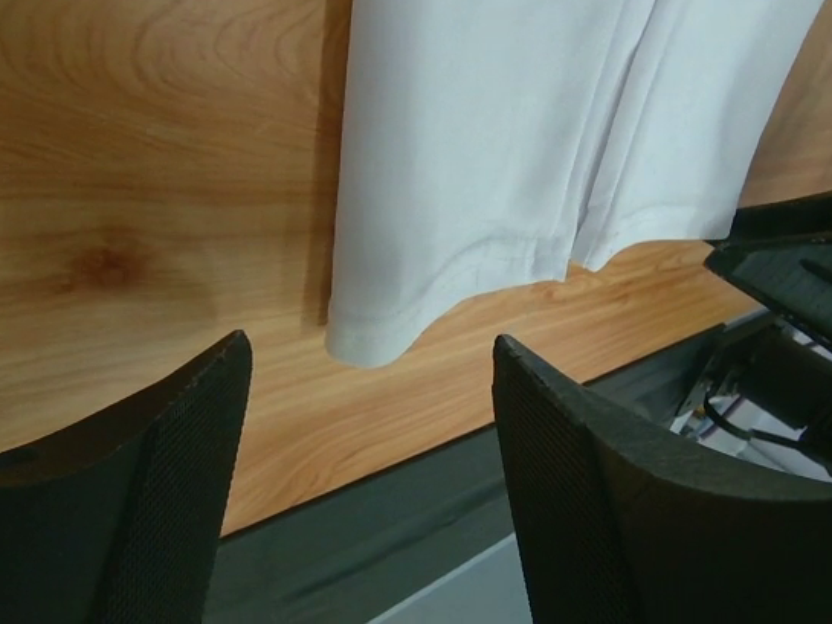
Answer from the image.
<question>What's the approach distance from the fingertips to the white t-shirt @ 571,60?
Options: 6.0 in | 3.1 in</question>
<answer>3.1 in</answer>
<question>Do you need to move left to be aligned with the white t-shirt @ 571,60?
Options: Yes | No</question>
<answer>No</answer>
